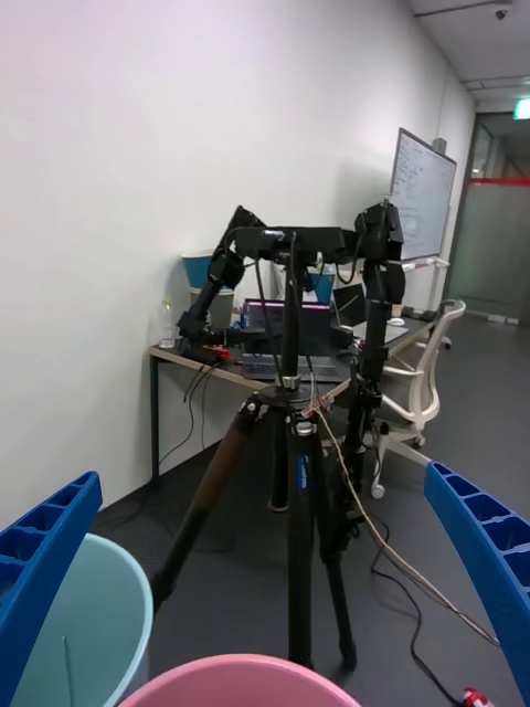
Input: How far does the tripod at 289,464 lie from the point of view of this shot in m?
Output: Its depth is about 0.74 meters.
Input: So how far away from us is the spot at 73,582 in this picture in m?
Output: Around 0.33 meters.
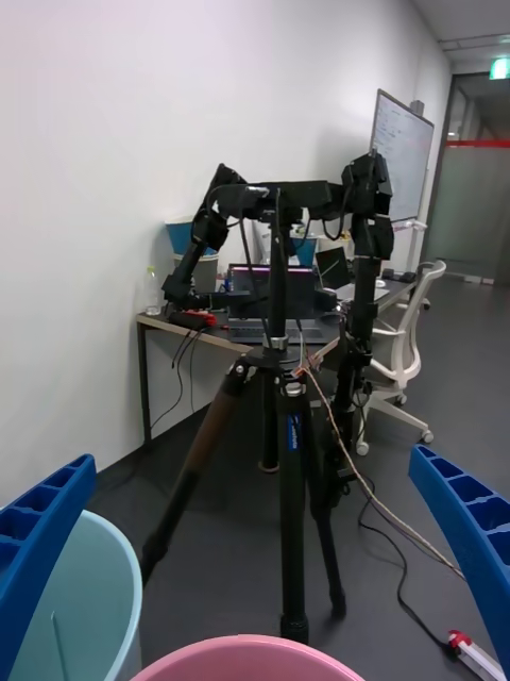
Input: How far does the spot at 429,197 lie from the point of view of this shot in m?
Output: Its depth is about 6.08 meters.
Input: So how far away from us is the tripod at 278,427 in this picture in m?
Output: Around 0.71 meters.
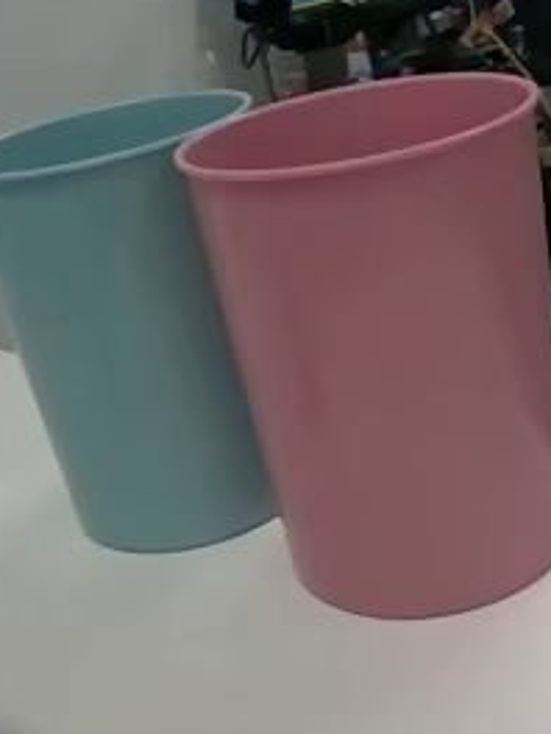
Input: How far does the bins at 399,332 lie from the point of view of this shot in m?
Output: Its depth is about 0.45 meters.
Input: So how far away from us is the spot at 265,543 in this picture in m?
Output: Around 0.60 meters.
